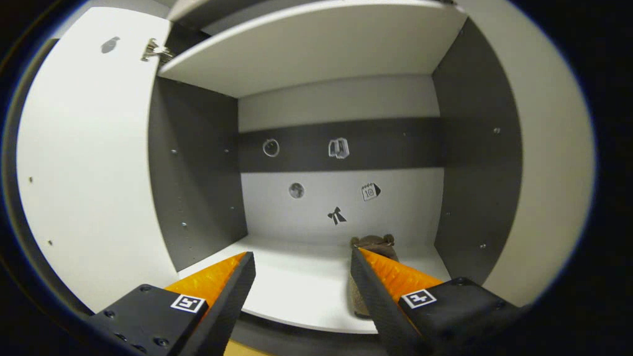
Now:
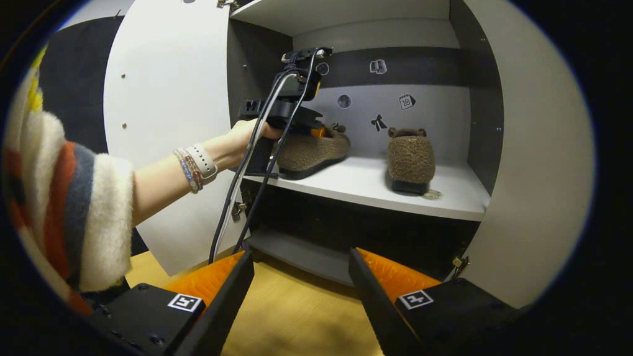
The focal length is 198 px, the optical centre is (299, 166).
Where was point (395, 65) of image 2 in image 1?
[359, 145]
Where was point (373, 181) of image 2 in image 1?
[333, 309]
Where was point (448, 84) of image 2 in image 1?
[423, 167]
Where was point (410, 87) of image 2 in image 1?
[375, 174]
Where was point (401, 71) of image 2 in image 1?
[366, 153]
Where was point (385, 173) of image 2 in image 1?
[345, 288]
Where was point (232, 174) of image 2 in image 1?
hidden
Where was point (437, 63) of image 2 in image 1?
[412, 141]
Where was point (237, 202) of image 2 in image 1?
hidden
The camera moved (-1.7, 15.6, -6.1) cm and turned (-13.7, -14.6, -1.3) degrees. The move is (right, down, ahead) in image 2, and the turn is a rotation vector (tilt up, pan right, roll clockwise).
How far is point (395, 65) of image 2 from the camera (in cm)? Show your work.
In image 1: (359, 145)
Lens distortion: too large to triangulate
Depth by eye ≈ 39.5 cm
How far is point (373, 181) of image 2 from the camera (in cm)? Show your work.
In image 1: (333, 309)
Lens distortion: too large to triangulate
Depth by eye ≈ 31.0 cm
